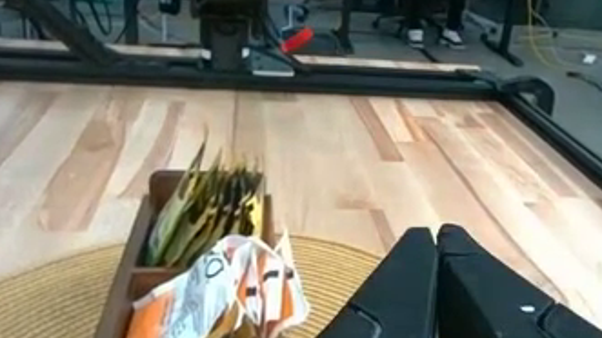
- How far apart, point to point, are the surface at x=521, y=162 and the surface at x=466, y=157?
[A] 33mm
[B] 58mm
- B
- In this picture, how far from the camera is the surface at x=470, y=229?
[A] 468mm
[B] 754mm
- A
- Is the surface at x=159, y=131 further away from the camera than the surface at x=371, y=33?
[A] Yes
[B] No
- B
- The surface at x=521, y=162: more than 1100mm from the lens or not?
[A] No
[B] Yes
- A
